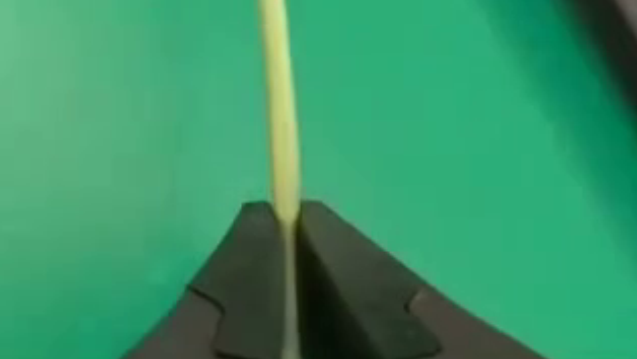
Operator: Can you tell how far point (x=110, y=35) is from the camera?
Robot: Along the camera's viewing axis, point (x=110, y=35) is 14.3 cm out.
Operator: Please report the distance between the lens and point (x=609, y=256).
Robot: Seen from the camera, point (x=609, y=256) lies at a depth of 18.2 cm.
Operator: What distance is point (x=90, y=232) from the camera at?
Robot: From where the picture was taken, point (x=90, y=232) is about 13.4 cm away.
Operator: How much distance lies between point (x=207, y=19) and point (x=609, y=256), point to point?
Robot: A string stretched from point (x=207, y=19) to point (x=609, y=256) would measure 11.8 cm.
